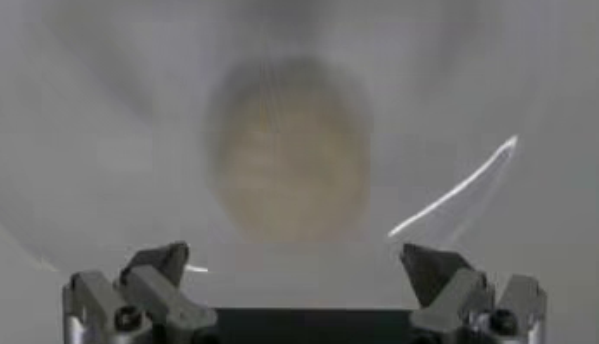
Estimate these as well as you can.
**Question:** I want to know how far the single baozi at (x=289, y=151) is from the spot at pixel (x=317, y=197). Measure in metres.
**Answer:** 0.027 m or so.

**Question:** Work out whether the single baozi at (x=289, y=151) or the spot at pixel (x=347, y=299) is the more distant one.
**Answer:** The spot at pixel (x=347, y=299).

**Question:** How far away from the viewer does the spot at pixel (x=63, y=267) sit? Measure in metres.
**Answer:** It's roughly 0.287 m from the lens.

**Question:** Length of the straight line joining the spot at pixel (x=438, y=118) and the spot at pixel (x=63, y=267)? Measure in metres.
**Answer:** Somewhere around 0.216 m.

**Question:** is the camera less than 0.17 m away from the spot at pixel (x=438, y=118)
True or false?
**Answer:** false

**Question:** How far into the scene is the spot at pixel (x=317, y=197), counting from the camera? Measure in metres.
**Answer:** Depth: 0.286 m.

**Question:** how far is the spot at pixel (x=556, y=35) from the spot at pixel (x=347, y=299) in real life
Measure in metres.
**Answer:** Close to 0.196 m.

